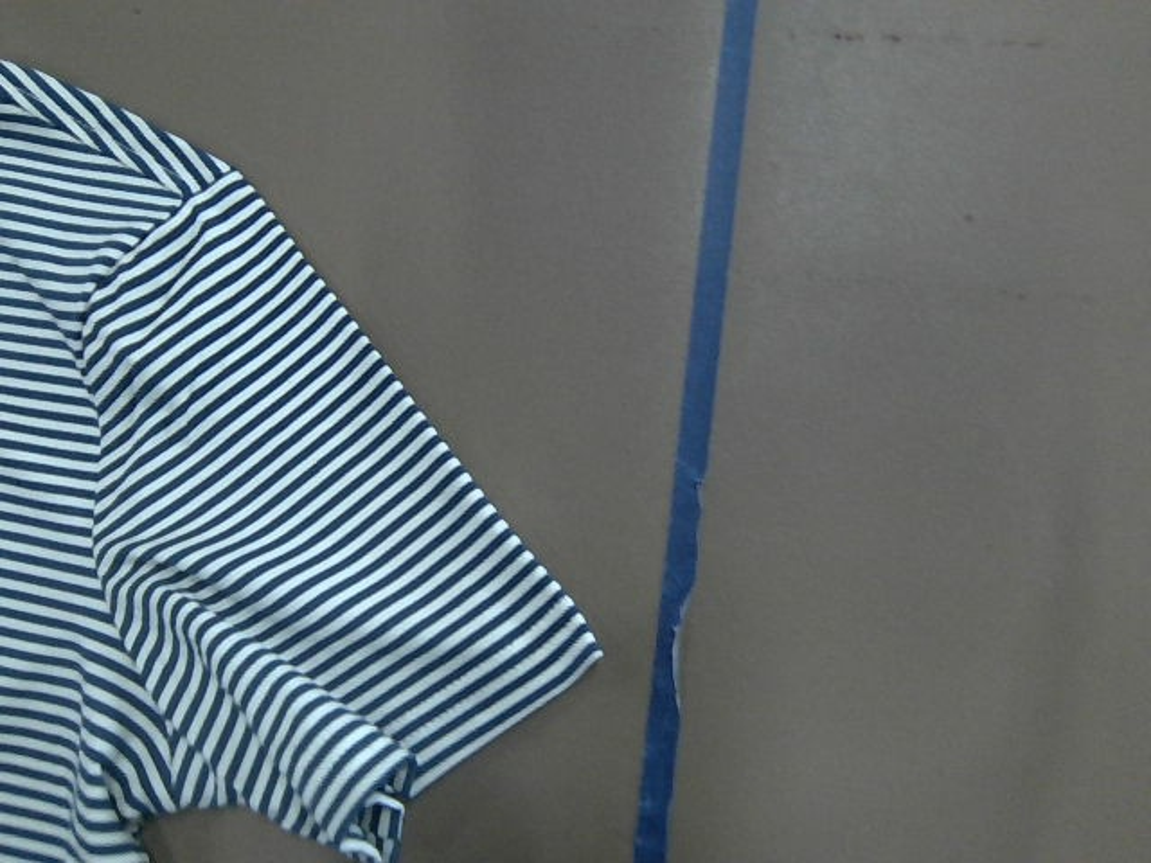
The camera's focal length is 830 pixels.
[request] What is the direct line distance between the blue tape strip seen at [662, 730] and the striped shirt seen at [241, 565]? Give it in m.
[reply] Straight-line distance, the blue tape strip seen at [662, 730] to the striped shirt seen at [241, 565]: 0.141 m.
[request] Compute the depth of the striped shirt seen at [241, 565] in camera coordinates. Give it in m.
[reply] The distance from the camera to the striped shirt seen at [241, 565] is 0.264 m.
